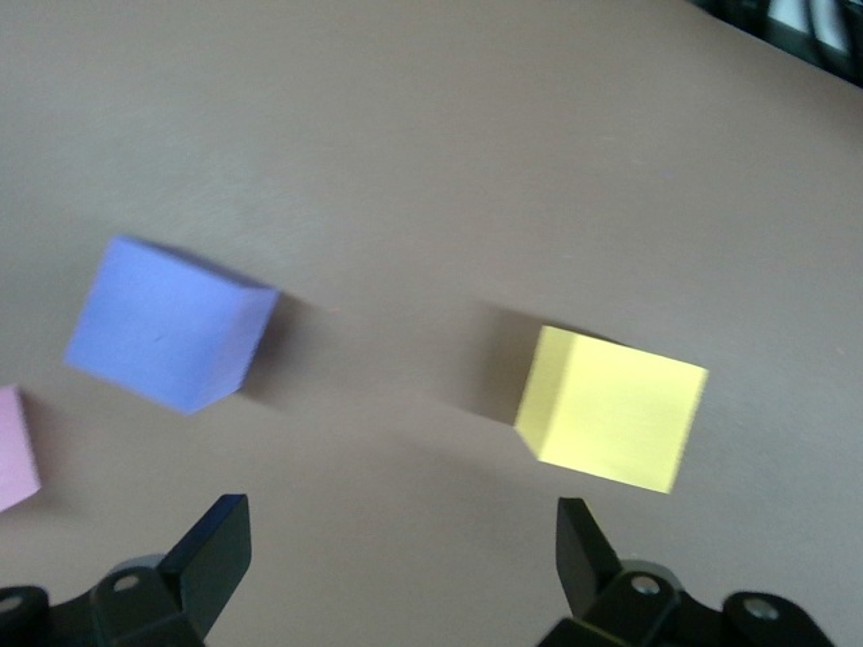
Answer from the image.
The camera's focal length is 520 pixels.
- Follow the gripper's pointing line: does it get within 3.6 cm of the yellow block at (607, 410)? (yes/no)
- No.
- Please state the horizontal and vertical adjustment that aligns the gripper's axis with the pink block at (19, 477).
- 21.0 cm to the left / 2.6 cm down.
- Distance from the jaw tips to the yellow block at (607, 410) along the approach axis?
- 7.1 cm.
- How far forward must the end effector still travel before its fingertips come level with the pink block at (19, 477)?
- 10.7 cm.
